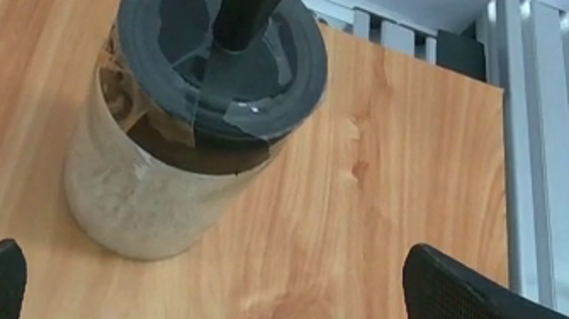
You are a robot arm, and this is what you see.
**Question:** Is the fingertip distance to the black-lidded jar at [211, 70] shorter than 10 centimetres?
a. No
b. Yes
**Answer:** b

